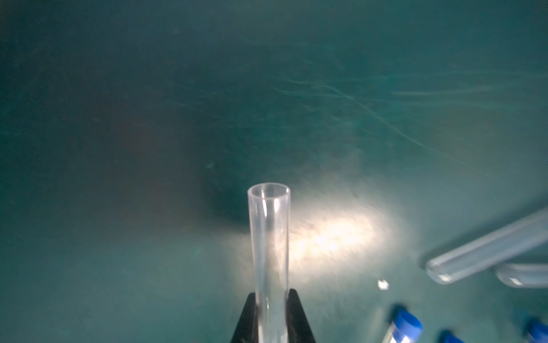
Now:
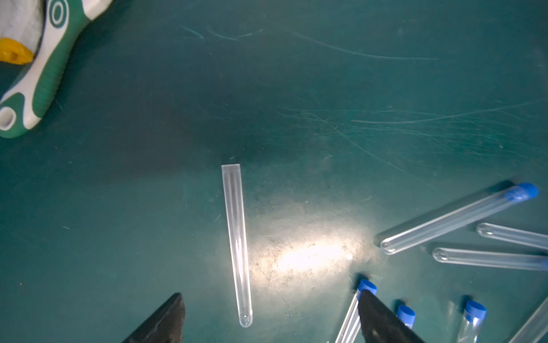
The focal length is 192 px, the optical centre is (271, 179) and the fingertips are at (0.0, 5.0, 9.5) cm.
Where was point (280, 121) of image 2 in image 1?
[280, 102]
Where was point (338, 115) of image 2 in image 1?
[371, 86]
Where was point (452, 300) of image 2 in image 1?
[515, 324]
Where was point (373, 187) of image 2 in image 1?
[418, 190]
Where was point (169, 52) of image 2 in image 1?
out of view
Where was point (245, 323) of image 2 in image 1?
out of view
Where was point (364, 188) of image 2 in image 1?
[406, 192]
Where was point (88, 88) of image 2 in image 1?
out of view
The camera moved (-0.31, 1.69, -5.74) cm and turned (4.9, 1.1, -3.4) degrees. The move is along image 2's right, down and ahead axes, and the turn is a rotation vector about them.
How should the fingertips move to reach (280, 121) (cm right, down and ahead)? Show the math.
Same point in image 1: (280, 102)
Lens distortion: small
With the camera's turn undone = (280, 102) rotated by (-4.9, -1.1, 3.4) degrees = (280, 121)
Disparity in x = 280 − 280 = 0 px, too small to triangulate
Depth by eye ≈ 16.5 cm
Right of the camera ≈ 0.8 cm
Down from the camera ≈ -4.7 cm
From the fingertips = (right, down, depth) − fingertips = (0.8, -4.7, 16.5) − (0.0, 5.0, 9.5) = (0.8, -9.7, 7.0) cm
Between the fingers? no
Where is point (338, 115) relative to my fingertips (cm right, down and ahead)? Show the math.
Same point in image 1: (371, 86)
Lens distortion: small
With the camera's turn undone = (371, 86) rotated by (-4.9, -1.1, 3.4) degrees = (368, 112)
Disparity in x = 368 − 338 = 30 px
Pixels from centre = 368 − 271 = 97 px
Depth = (focal length × move right − pixels from centre × move ahead) ÷ disparity = (192 × (-0.31) − 97 × (-5.74)) ÷ 30 = (-59.52 − (-556.78)) ÷ 30 = 497.26 ÷ 30 = 16.6 cm
Right of the camera ≈ 5.8 cm
Down from the camera ≈ -5.2 cm
From the fingertips = (right, down, depth) − fingertips = (5.8, -5.2, 16.6) − (0.0, 5.0, 9.5) = (5.8, -10.2, 7.1) cm
Between the fingers? no
